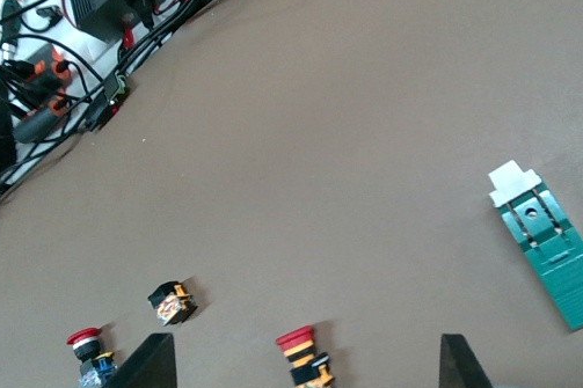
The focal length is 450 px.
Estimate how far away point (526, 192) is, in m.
0.350
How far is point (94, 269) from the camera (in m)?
0.613
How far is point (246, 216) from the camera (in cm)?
51.4
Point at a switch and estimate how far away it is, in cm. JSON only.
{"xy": [553, 248], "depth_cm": 34.6}
